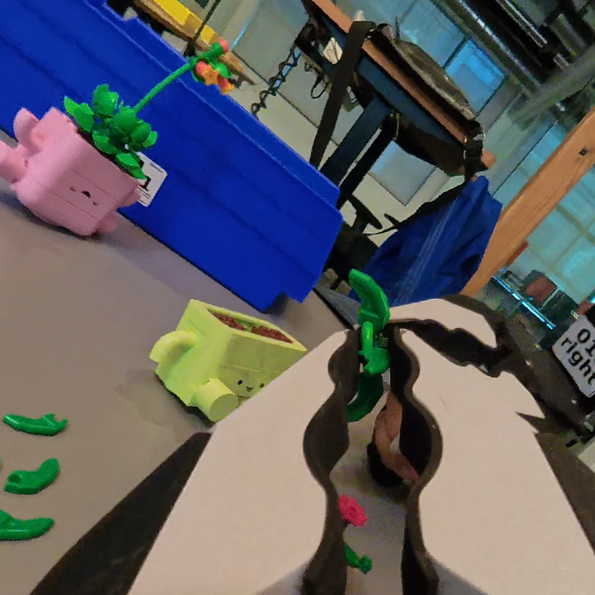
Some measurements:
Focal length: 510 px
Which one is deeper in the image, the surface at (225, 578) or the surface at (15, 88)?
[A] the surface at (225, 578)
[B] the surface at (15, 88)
B
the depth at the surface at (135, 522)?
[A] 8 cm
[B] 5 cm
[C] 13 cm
A
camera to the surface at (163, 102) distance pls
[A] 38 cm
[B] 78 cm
A
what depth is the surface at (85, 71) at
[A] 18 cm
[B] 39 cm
B
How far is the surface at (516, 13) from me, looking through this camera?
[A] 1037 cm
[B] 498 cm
B
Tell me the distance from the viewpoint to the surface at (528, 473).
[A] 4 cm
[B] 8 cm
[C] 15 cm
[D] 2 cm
B
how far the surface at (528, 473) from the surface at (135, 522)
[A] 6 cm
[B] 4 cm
A
